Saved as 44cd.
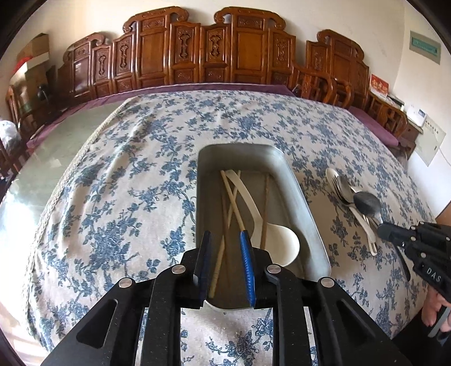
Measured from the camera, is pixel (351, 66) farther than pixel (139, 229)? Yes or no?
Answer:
Yes.
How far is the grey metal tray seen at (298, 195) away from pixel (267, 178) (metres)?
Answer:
Approximately 0.086 m.
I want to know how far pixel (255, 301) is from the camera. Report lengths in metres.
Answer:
Pixel (255, 301) sits about 0.062 m away.
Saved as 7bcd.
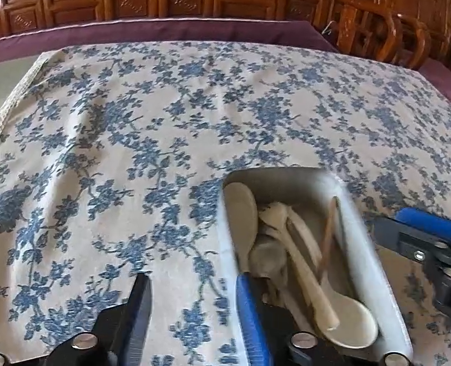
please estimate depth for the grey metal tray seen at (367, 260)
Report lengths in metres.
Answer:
It's 0.246 m away.
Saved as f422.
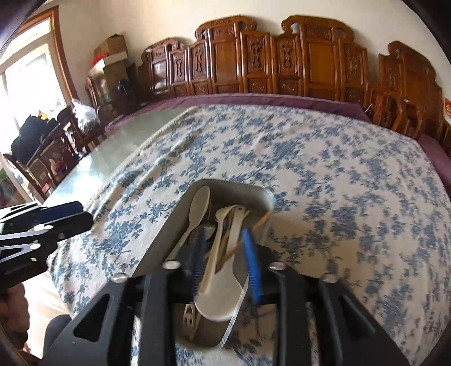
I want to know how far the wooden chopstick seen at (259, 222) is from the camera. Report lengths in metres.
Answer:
It's 0.213 m away.
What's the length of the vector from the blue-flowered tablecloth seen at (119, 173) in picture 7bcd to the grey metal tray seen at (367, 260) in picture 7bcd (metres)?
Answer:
Best guess: 0.271 m.
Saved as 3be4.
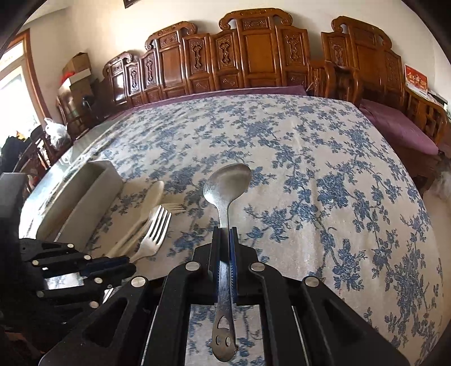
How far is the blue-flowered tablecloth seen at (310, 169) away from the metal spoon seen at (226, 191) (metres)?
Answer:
Roughly 0.165 m in a straight line.
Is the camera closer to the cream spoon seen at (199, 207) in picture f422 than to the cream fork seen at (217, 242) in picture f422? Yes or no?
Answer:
No.
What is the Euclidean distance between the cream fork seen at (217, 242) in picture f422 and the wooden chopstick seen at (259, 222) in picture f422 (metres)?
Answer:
I'd say 0.058 m.
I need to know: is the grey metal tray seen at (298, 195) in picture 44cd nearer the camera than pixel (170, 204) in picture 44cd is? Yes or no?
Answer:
Yes.
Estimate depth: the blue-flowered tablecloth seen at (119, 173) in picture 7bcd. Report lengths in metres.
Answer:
The blue-flowered tablecloth seen at (119, 173) in picture 7bcd sits about 0.340 m away.
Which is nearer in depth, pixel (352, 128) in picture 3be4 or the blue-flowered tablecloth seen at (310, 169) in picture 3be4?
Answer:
That's the blue-flowered tablecloth seen at (310, 169) in picture 3be4.
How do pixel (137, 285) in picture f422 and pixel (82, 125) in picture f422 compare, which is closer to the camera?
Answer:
Pixel (137, 285) in picture f422 is closer to the camera.
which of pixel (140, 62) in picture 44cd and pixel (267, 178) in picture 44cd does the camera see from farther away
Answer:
Pixel (140, 62) in picture 44cd is the more distant one.
